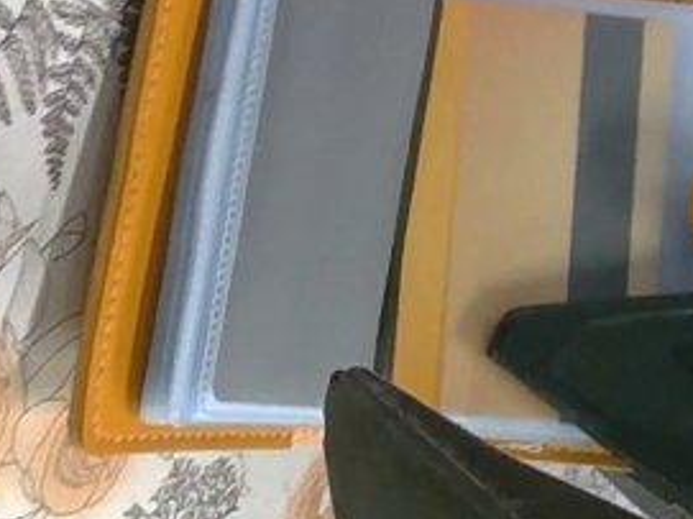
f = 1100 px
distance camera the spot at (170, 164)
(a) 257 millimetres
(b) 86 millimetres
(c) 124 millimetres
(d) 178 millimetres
(d)
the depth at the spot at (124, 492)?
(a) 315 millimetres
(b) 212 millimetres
(b)
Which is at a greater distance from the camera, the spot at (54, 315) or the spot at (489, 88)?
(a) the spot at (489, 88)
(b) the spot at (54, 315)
(a)
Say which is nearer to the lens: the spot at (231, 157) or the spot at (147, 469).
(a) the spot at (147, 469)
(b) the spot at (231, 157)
(b)
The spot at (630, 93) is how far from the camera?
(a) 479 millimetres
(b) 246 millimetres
(b)
